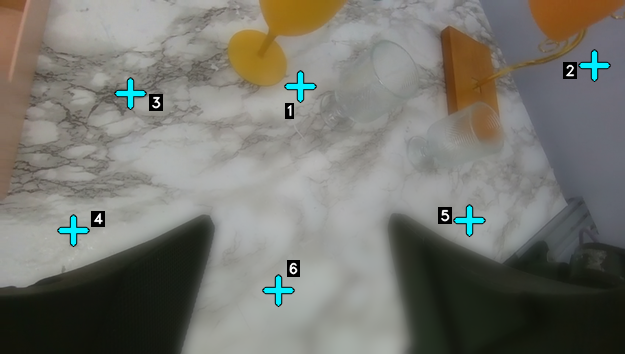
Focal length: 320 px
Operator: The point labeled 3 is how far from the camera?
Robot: 30.8 cm.
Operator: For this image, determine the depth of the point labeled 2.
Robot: 62.0 cm.
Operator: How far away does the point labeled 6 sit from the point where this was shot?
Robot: 33.6 cm.
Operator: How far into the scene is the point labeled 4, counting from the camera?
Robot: 26.3 cm.
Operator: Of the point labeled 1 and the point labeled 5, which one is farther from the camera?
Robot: The point labeled 5.
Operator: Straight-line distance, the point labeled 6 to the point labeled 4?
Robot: 19.3 cm.
